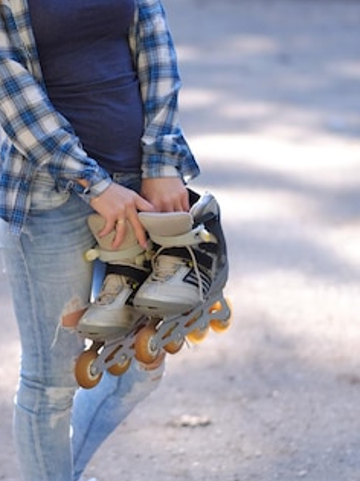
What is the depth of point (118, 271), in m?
5.90
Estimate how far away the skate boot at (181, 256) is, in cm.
585.2
